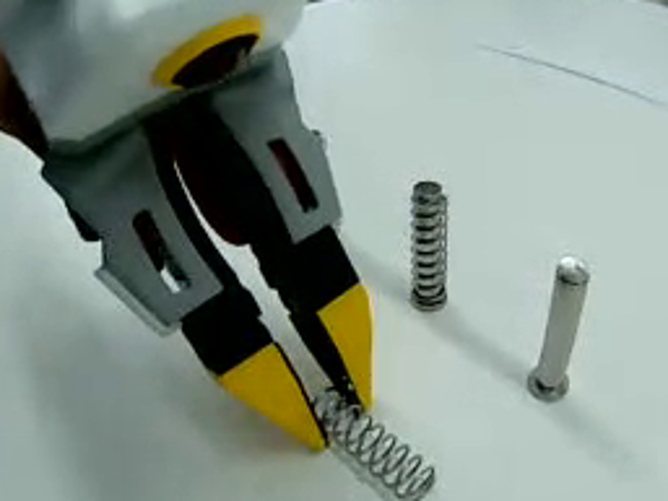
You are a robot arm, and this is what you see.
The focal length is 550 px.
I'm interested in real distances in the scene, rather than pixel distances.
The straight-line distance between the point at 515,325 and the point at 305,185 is one hundred eighteen millimetres.
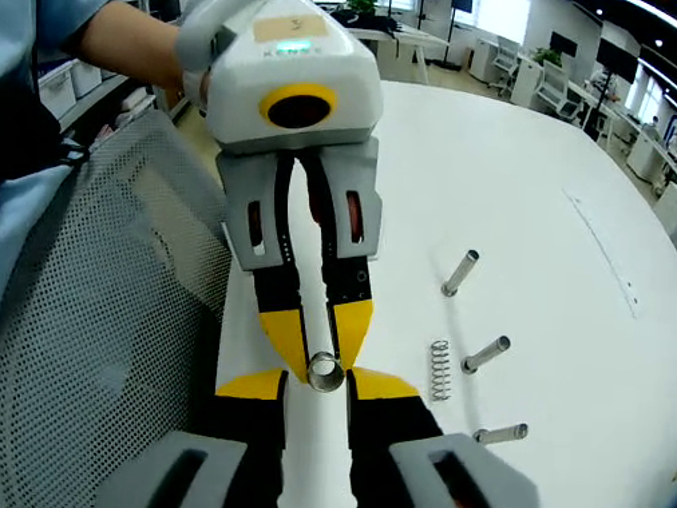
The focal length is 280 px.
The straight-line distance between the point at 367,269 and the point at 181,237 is two hundred twenty-two millimetres.
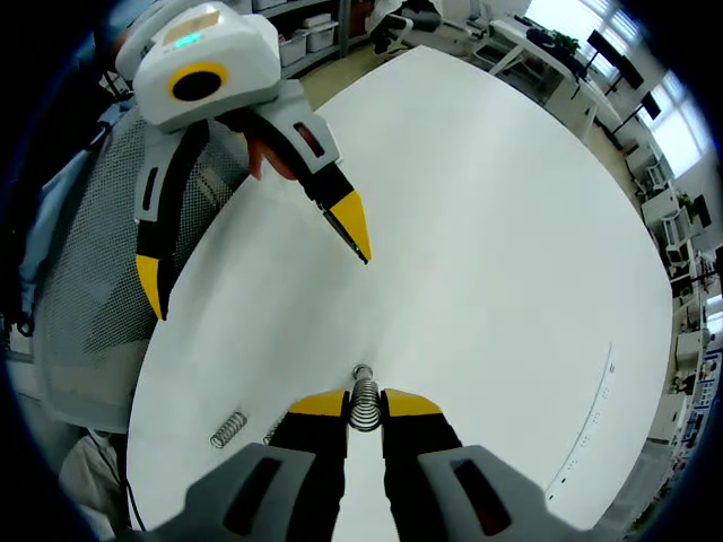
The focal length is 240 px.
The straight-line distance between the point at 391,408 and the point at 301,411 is thirty-six millimetres.
